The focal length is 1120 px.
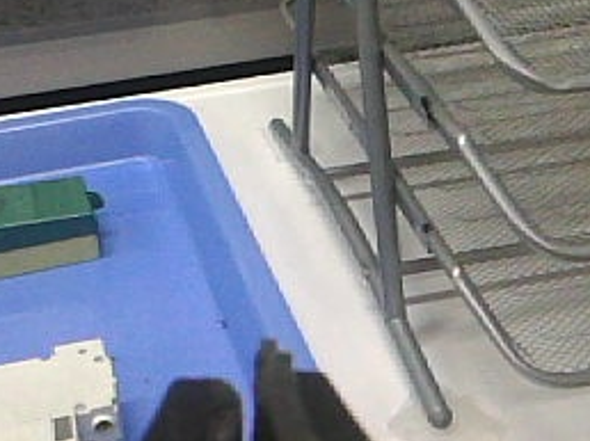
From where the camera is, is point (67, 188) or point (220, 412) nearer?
point (220, 412)

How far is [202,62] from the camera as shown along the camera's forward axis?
2.459ft

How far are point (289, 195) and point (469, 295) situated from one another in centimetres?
21.1

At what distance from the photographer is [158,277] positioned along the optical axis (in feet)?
1.82

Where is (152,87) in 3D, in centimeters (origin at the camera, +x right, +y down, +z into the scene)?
(-9.7, -9.0, 75.2)

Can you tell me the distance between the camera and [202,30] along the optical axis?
735 mm

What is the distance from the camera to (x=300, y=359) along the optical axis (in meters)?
0.46

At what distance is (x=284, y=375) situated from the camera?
11.5 centimetres

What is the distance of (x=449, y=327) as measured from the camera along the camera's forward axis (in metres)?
0.52

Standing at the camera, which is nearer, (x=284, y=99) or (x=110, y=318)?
(x=110, y=318)

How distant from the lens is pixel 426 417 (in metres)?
0.46

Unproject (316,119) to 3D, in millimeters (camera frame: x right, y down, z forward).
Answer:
(13, -61, 683)

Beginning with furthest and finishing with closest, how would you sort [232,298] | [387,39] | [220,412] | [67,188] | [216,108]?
[216,108], [67,188], [232,298], [387,39], [220,412]

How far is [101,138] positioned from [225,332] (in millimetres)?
189

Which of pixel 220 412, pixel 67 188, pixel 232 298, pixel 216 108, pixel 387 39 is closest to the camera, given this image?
pixel 220 412

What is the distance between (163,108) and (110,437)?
0.27m

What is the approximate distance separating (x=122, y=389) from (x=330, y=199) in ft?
0.51

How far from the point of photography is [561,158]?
1.973ft

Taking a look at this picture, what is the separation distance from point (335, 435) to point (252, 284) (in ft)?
1.32

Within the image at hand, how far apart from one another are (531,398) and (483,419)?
0.080ft

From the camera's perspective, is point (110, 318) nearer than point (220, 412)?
No

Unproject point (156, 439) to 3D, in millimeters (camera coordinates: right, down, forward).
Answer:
(-13, 20, 103)

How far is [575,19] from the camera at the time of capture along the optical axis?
41.5 cm
